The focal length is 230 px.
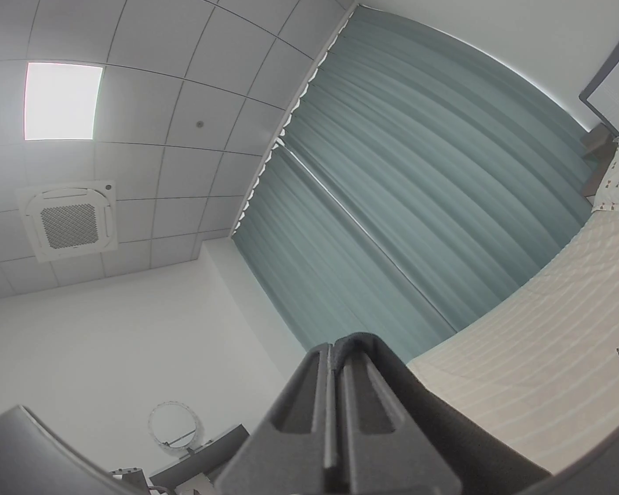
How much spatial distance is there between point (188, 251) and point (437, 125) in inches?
127.88

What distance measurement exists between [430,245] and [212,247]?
8.974 feet

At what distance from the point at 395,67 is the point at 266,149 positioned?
163.1 cm

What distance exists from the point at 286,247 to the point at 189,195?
1.224 metres

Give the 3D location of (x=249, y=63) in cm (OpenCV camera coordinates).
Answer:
(-54.1, -152.9, 153.9)

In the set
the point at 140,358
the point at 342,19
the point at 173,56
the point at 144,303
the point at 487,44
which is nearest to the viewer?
the point at 487,44

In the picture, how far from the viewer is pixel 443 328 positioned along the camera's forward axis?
1594 millimetres

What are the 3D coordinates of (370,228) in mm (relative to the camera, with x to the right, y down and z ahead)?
(518, -158, 1873)

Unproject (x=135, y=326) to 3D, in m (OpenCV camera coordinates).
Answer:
(-2.032, 0.946, 2.247)

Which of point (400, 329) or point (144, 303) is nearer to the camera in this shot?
point (400, 329)

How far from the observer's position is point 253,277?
3.080 metres

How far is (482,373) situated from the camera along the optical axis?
69.5 centimetres

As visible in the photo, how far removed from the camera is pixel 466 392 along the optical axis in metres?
0.678

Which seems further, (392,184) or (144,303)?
(144,303)

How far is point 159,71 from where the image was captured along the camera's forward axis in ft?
3.914

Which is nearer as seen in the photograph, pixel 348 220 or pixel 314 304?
pixel 348 220

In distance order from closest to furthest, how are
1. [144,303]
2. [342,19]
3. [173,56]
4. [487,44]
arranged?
1. [487,44]
2. [173,56]
3. [342,19]
4. [144,303]

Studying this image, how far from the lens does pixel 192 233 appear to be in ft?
9.172

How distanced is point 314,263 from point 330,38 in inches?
90.39

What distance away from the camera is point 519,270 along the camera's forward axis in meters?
1.168

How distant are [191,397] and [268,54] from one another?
3396mm

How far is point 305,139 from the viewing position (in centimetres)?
215.8

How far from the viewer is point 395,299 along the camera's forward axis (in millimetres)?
1836
